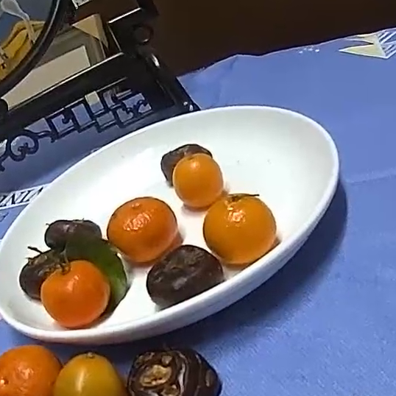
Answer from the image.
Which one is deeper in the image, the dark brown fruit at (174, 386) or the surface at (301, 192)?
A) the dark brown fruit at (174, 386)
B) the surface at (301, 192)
B)
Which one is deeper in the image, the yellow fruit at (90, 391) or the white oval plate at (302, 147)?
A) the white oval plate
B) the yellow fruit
A)
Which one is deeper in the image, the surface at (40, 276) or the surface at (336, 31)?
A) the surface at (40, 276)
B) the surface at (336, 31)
B)
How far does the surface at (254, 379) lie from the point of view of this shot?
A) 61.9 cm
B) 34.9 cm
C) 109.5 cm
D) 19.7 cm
D)
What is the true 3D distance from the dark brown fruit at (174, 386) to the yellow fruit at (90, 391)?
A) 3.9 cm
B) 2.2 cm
A)
